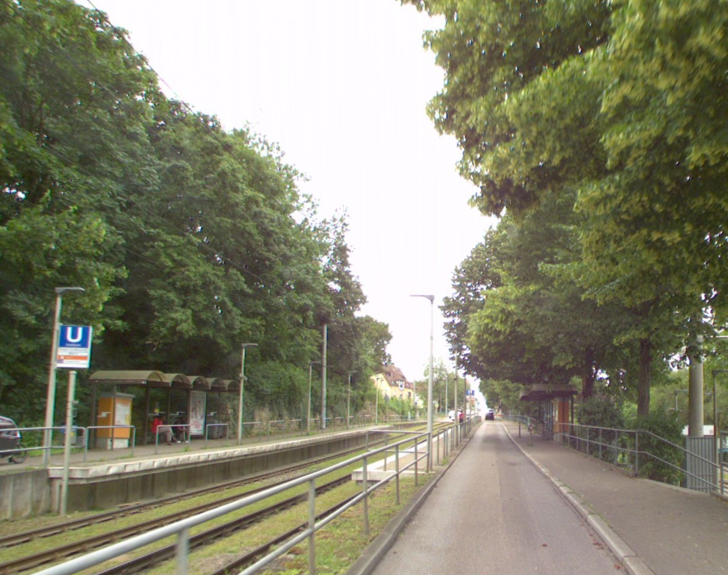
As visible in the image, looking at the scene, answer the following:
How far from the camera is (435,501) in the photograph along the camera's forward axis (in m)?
8.72

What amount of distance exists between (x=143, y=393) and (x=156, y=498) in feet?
16.5

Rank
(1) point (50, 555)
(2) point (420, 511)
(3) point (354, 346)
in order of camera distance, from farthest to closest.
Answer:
(3) point (354, 346) > (1) point (50, 555) > (2) point (420, 511)

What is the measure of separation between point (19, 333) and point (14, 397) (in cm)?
236

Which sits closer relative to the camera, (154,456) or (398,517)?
(398,517)

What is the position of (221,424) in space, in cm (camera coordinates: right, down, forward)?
(-659, 655, 2860)

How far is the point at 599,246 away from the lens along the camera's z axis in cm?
561

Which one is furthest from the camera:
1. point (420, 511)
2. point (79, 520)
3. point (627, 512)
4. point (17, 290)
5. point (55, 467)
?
point (17, 290)

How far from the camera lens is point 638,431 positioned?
11.1 m

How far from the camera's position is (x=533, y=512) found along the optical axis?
23.8 ft

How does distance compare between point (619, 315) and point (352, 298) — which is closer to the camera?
point (619, 315)

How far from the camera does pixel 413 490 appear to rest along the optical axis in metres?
9.72

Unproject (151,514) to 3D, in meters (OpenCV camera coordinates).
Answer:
(-4.74, 5.17, 13.65)

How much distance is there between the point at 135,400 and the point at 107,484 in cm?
1010

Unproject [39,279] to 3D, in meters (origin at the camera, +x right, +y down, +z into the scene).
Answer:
(-9.10, -0.01, 19.26)

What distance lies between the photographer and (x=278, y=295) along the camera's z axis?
36017 mm

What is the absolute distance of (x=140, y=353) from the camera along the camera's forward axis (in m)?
26.1

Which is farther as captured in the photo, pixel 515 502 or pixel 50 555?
pixel 50 555

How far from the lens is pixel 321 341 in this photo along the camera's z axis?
42.4 m

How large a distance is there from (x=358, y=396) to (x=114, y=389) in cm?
3382

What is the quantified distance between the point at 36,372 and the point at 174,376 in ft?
13.8

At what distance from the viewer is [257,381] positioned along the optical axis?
32.7 metres

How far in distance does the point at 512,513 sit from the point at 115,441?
1784cm
